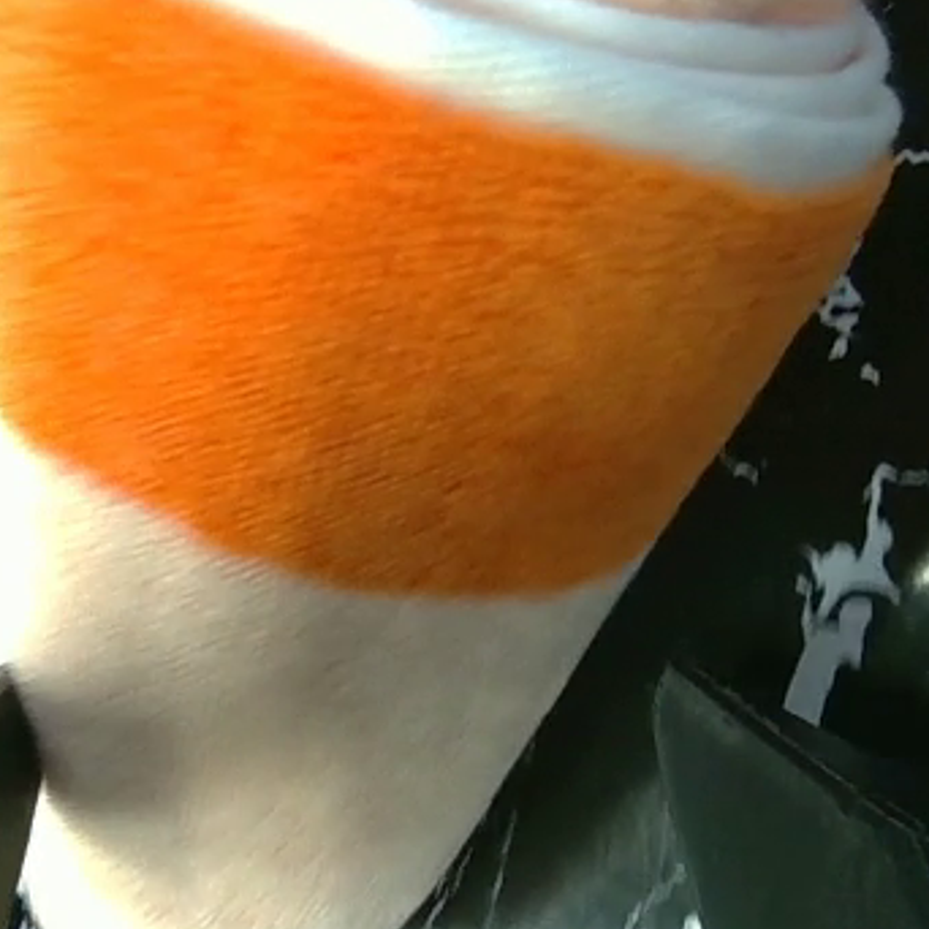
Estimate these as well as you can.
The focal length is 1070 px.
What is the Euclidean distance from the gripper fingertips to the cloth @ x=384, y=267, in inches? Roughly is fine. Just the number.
3
